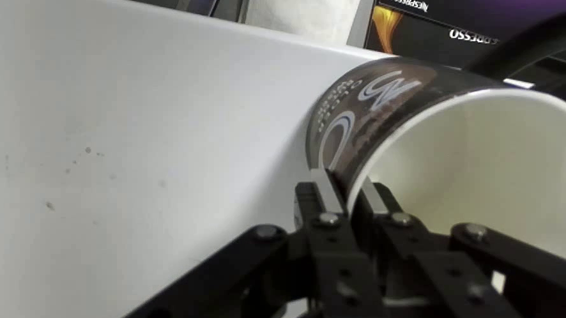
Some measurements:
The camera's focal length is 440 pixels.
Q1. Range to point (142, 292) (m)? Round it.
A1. 0.25m

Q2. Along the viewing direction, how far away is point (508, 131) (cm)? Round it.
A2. 20cm

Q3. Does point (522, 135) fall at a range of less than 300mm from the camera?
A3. yes

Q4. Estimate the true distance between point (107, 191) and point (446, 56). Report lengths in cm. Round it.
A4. 33cm

